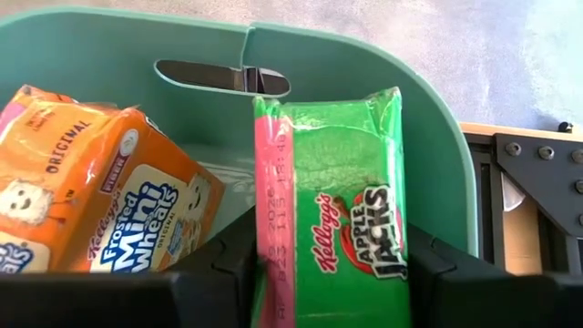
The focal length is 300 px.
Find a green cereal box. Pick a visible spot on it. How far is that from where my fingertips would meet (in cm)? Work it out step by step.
Where the fingertips would meet: pixel (318, 212), depth ≈ 10.9 cm
Green cereal box: pixel (342, 227), depth ≈ 6.8 cm
Forward = object depth - fingertip depth = 6.8 - 10.9 = -4.1 cm
Right of the fingertips ≈ 0.1 cm
Down from the fingertips ≈ -0.3 cm
Total distance = √(forward² + right² + down²) = √((-4.1)² + 0.1² + (-0.3)²) = 4.1 cm
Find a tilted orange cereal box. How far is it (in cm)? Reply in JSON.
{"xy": [100, 200], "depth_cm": 9.3}
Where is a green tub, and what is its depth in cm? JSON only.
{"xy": [119, 46], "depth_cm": 11.6}
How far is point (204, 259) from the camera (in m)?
0.063
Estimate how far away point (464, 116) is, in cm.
111.1
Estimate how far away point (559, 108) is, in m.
1.118
